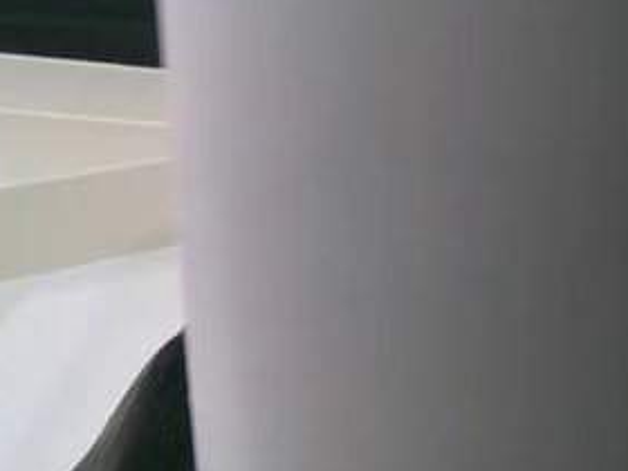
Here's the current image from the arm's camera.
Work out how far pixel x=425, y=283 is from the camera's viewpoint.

Depth: 2.0 inches.

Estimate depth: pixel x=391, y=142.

I'd say 2.0 inches.

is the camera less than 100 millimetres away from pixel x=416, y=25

Yes.

